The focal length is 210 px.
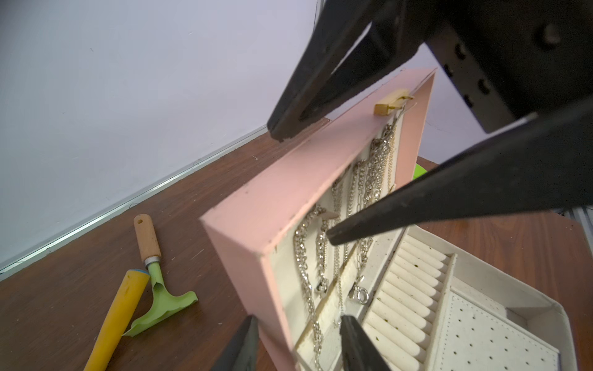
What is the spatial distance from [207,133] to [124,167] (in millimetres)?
165

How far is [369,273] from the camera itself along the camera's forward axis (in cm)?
23.5

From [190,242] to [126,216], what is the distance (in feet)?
0.427

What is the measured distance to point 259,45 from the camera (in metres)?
0.466

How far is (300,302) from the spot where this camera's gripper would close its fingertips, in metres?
0.012

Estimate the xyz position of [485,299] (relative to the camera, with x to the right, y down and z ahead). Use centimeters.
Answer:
(25.5, 12.8, 27.9)

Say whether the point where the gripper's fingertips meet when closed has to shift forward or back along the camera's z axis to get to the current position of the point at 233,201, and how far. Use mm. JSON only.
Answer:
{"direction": "back", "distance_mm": 21}

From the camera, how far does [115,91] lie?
1.020 feet

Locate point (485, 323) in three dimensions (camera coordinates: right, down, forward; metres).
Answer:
(0.199, 0.123, 0.218)

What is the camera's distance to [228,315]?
259 mm

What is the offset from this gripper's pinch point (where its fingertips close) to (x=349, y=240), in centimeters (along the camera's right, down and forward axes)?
(2.1, -3.4, -1.4)

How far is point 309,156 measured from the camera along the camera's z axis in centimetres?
9.0

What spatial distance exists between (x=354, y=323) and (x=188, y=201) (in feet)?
1.222

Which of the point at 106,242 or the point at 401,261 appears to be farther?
the point at 106,242

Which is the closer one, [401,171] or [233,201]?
[233,201]

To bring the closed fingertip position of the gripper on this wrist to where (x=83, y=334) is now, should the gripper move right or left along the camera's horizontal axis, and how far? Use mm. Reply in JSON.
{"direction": "left", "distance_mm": 246}

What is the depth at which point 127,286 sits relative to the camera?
0.823 feet

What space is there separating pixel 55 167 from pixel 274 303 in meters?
0.415

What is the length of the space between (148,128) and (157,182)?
3.90 inches

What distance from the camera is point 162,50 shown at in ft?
1.091

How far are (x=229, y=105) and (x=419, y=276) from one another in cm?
47.4

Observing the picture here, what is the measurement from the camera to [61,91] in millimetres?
270

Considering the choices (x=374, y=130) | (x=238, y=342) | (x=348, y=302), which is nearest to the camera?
(x=238, y=342)

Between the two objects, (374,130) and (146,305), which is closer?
(374,130)

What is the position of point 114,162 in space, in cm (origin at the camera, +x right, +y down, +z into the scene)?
(-30.7, -5.5, 34.9)

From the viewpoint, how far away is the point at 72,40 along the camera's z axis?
258mm

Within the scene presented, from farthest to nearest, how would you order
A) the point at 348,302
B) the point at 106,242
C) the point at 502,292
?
the point at 106,242 > the point at 502,292 > the point at 348,302
